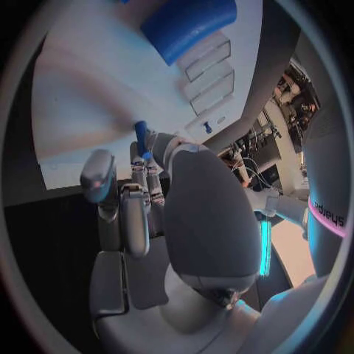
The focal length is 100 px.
Q1. Find the distance between the spot at [217, 131] and the camera. (in centimeters) Return JSON.
A1. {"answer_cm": 29.1}

Q2. Quick one: how much further out is the peg at pixel [138, 134] than the spot at [121, 76] (centimeters)? Return JSON.
A2. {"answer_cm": 4.8}

Q3. The spot at [186, 86] is how far from the peg at pixel [138, 134] (centimeters)? Return JSON.
A3. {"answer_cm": 7.5}

